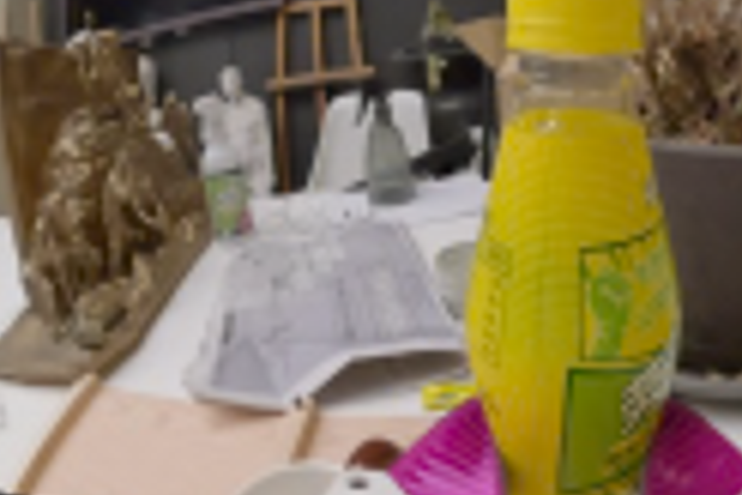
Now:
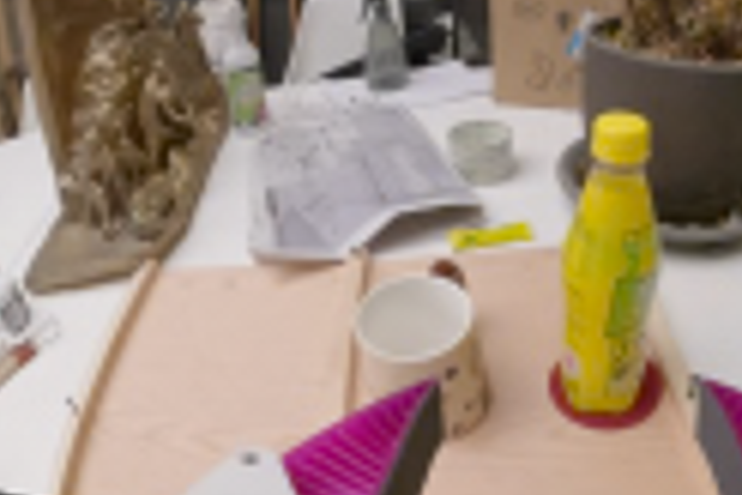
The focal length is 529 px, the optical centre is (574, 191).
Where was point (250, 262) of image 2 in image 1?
[187, 397]
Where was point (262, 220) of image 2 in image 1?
[209, 349]
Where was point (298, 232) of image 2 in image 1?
[243, 369]
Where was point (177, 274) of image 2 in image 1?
[117, 395]
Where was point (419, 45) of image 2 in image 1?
[444, 158]
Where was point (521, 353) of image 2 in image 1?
out of view
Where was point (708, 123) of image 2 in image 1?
out of view
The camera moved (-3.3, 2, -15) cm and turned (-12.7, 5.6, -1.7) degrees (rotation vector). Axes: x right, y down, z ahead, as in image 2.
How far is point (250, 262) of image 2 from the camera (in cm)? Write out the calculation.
Match in image 1: (187, 397)
Lens distortion: too large to triangulate
Depth ≈ 50.7 cm
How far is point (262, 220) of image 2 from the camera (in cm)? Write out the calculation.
Match in image 1: (209, 349)
Lens distortion: too large to triangulate
Depth ≈ 54.9 cm
